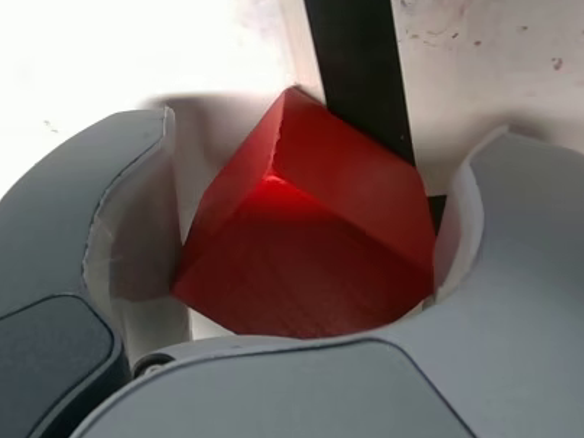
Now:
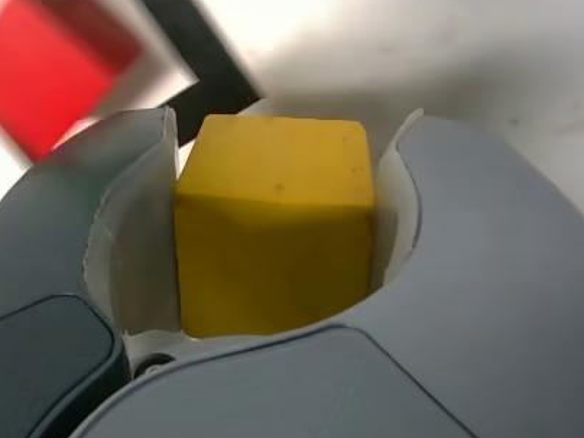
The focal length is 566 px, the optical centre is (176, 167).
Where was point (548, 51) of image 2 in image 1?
out of view
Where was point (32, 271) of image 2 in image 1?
on the gripper
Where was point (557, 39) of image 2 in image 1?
out of view
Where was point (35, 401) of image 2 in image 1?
on the gripper
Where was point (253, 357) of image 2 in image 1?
on the gripper
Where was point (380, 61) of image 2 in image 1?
out of view
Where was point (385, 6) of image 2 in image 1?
out of view
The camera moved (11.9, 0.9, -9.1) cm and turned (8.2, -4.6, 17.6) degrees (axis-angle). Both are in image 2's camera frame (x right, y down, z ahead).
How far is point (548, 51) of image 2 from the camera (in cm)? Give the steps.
Match in image 1: out of view, so can't triangulate
Depth ≈ 17.7 cm
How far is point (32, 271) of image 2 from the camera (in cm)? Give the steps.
Match in image 1: it moves with the camera, so can't triangulate
Depth ≈ 8.0 cm
